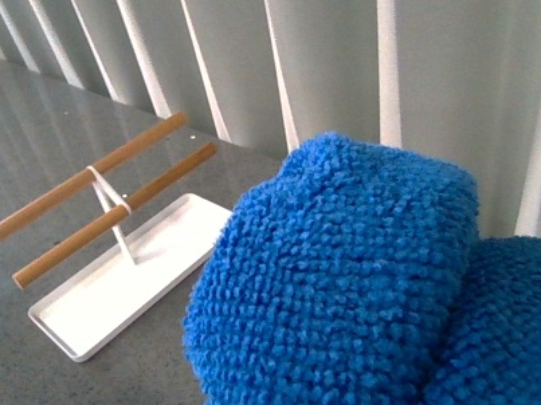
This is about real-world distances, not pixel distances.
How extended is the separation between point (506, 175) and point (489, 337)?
1.867ft

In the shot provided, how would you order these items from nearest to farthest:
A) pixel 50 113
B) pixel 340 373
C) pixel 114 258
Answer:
pixel 340 373, pixel 114 258, pixel 50 113

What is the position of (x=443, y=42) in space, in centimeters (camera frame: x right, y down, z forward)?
(16.0, -14.9, 50.7)

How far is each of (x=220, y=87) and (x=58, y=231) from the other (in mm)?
295

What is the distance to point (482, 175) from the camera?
60.4 centimetres

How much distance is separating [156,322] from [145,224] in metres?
0.165

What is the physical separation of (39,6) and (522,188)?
894 millimetres

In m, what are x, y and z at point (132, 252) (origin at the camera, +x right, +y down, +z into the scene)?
(-0.169, 0.062, 0.647)

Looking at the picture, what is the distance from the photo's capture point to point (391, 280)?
64 mm

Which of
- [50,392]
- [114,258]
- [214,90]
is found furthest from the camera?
[214,90]

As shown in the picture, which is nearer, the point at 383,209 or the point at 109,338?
the point at 383,209

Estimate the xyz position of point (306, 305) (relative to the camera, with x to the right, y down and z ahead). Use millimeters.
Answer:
(4, 13, 65)

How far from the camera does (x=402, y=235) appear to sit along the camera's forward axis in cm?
6.8

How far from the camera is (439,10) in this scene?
0.487 meters

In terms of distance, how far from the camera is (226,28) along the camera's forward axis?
0.667 m

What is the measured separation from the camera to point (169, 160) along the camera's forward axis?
32.09 inches

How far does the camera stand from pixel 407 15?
1.611 feet

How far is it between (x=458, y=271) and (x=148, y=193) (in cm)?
51.8

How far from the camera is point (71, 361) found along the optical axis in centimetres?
52.5

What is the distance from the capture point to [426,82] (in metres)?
0.535

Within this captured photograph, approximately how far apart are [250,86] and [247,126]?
69 mm

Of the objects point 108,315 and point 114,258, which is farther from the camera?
point 114,258

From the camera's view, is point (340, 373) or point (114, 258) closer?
point (340, 373)
